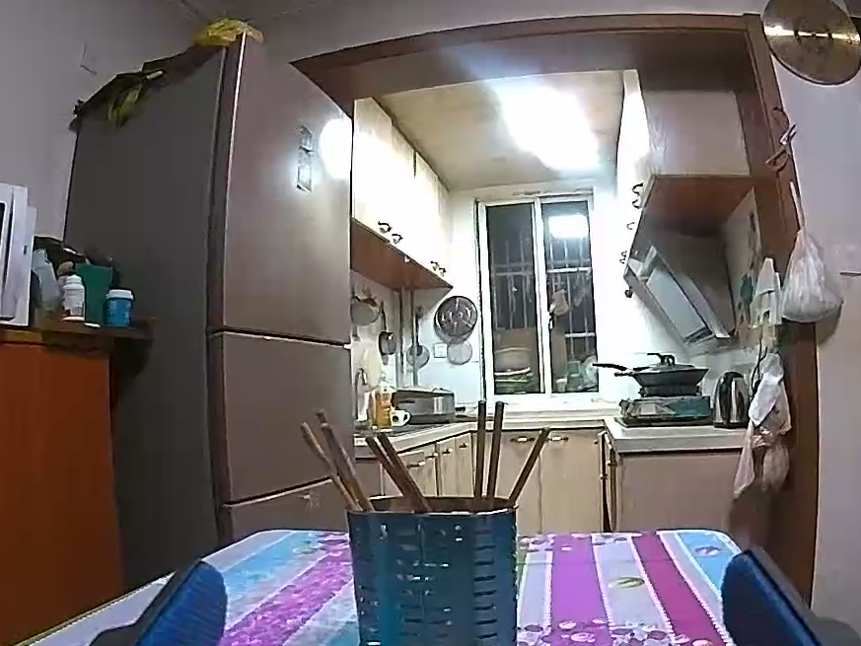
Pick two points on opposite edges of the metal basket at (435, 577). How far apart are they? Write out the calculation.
Physical span ≈ 14.1 cm
Opposite edges: (354, 580), (515, 580)
Span in pixels = 515 − 354 = 161 px
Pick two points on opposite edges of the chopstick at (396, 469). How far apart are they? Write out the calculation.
Physical span ≈ 7.7 cm
Opposite edges: (374, 435), (424, 512)
Span in pixels = √((424 − 374)² + (512 − 435)²) = 92 px
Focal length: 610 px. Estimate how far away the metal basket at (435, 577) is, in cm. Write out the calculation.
Distance = focal length × physical span ÷ span in pixels = 610 × 14.1 ÷ 161 = 53.4 cm
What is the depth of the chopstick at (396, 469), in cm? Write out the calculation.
Distance = focal length × physical span ÷ span in pixels = 610 × 7.7 ÷ 92 = 51.1 cm
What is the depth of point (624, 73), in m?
2.20
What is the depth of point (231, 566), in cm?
78.9
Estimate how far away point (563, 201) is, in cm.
392.2
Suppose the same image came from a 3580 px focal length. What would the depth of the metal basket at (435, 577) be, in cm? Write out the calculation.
Distance = focal length × physical span ÷ span in pixels = 3580 × 14.1 ÷ 161 = 313.5 cm
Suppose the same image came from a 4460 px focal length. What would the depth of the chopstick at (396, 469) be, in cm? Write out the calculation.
Distance = focal length × physical span ÷ span in pixels = 4460 × 7.7 ÷ 92 = 373.3 cm
